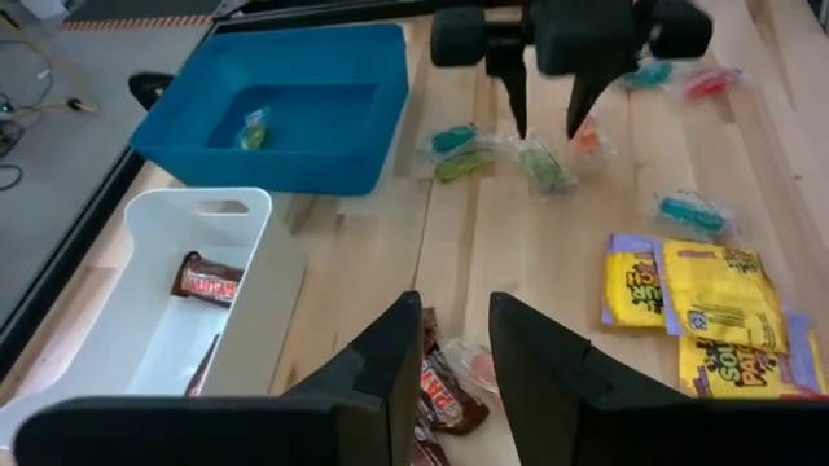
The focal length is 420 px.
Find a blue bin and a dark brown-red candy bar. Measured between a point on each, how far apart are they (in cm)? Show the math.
Blue bin: at (324, 75), depth ≈ 50.4 cm
Dark brown-red candy bar: at (209, 278), depth ≈ 35.0 cm
Offset in the image plane ≈ 23.8 cm
Depth offset = 50.4 - 35.0 = 15.4 cm
Distance = sqrt(offset in the image plane^2 + depth offset^2) = sqrt(23.8^2 + 15.4^2) = 28.3 cm
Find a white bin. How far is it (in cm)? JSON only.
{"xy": [153, 330], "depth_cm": 35.9}
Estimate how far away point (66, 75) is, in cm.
253.1
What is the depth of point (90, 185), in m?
1.92
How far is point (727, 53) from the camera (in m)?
0.41
